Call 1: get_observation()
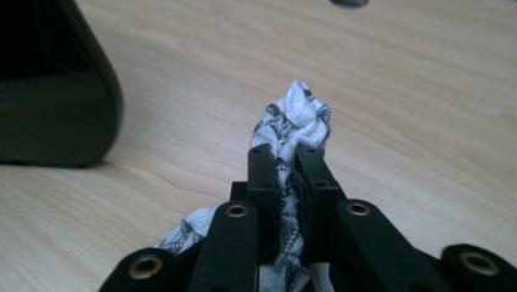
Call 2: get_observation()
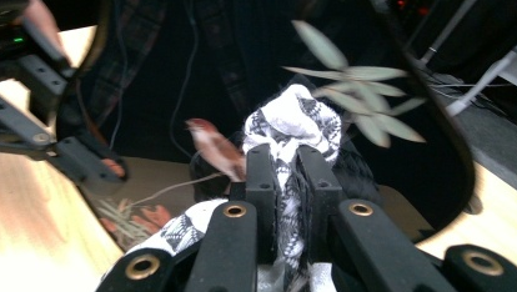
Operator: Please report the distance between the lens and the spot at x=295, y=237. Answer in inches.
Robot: It's roughly 3.4 inches from the lens.
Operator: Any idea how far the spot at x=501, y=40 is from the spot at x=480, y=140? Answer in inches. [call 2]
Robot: Close to 24.0 inches.
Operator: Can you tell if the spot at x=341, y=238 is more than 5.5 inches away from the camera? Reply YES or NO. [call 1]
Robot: NO.
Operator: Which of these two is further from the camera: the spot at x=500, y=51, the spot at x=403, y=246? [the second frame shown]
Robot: Looks like the spot at x=500, y=51.
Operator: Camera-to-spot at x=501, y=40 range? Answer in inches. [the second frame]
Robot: About 61.9 inches.
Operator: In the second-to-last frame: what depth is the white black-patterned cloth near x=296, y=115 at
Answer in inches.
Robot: The depth is 4.8 inches.
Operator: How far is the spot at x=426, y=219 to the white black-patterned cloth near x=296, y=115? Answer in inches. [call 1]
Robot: My estimate is 4.9 inches.
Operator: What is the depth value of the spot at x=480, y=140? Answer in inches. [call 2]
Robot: About 59.6 inches from the camera.
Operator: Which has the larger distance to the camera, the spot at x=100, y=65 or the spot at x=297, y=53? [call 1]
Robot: The spot at x=297, y=53, it's more distant.
